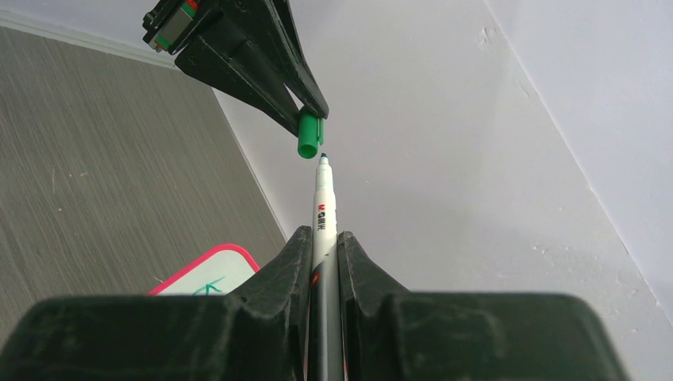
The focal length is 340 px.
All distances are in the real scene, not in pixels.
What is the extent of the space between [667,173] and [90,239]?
2.791 feet

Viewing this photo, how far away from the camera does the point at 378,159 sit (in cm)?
70.8

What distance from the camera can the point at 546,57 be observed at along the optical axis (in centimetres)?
57.7

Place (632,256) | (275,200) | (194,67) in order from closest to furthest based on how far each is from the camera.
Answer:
1. (194,67)
2. (632,256)
3. (275,200)

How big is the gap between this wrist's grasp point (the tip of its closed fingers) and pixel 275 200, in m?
0.675

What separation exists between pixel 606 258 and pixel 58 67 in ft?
3.092

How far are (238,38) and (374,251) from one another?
0.595 m

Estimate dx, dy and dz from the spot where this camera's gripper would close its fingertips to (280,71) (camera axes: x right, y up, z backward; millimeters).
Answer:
(-25, 86, -37)

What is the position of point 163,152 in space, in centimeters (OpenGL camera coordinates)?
(-30.7, 7.7, -62.3)

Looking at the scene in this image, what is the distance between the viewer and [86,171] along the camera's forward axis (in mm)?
488

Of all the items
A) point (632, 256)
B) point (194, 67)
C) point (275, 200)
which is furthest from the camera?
point (275, 200)

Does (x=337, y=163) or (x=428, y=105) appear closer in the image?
(x=428, y=105)

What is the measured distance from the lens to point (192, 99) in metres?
0.761

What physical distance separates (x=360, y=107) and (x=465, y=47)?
223 mm

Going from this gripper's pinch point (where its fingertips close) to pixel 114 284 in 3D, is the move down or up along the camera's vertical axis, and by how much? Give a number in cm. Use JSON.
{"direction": "down", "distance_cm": 10.0}

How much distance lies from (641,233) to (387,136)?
1.483ft

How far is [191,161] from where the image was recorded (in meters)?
0.670

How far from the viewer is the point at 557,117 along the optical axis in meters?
0.579

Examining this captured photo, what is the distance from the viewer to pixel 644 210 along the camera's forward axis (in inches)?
21.43

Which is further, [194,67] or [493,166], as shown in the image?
[493,166]

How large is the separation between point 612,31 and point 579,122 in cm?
14.5

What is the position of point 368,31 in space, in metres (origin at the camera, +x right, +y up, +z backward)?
(0.073, 0.330, -0.688)

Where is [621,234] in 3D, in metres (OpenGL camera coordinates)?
(0.476, -0.065, -0.559)

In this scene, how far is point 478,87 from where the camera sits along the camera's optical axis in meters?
0.622

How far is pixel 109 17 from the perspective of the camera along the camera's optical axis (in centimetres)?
63.8

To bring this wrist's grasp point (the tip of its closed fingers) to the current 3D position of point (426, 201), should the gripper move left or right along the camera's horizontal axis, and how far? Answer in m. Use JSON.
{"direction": "right", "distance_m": 0.189}

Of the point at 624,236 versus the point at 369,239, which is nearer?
the point at 624,236
